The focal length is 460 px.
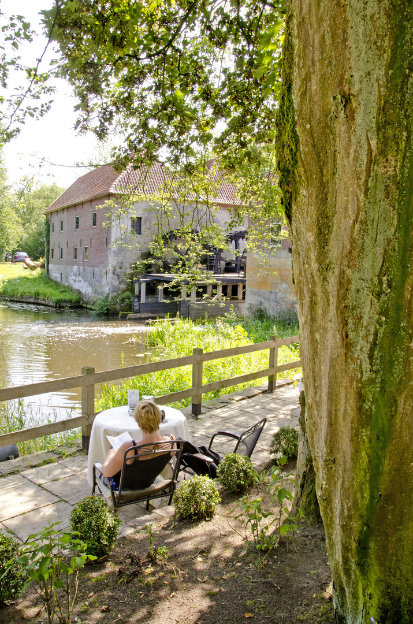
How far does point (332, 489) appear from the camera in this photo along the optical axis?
6.39 feet

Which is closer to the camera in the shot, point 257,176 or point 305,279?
point 305,279

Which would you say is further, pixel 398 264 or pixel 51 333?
pixel 51 333

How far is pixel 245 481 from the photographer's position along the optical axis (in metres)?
4.20

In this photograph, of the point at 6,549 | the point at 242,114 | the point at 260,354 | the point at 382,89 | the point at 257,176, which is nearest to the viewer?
the point at 382,89

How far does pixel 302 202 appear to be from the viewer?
189 cm

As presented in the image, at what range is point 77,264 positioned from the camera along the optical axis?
31719 mm

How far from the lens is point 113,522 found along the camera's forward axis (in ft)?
10.3

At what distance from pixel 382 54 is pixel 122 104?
4.52m

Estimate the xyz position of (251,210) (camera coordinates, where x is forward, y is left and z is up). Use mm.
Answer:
(8938, -880, 1980)

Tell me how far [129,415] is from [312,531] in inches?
84.0

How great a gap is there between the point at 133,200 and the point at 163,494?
470 centimetres

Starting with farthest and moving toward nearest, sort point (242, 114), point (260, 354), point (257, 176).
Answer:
point (260, 354), point (257, 176), point (242, 114)

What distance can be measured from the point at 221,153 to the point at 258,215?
3142 millimetres

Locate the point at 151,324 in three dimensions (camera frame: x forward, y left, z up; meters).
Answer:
(17.12, 2.08, -0.46)

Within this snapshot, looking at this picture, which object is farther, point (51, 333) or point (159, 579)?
point (51, 333)

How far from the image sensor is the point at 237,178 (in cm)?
713

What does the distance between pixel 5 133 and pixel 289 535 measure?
4400 millimetres

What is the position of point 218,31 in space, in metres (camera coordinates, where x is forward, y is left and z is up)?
(5.36, -0.14, 3.28)

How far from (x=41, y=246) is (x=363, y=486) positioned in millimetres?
56375

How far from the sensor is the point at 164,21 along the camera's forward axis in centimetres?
511

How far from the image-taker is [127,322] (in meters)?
23.7

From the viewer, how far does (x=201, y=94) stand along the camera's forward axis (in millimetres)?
5301
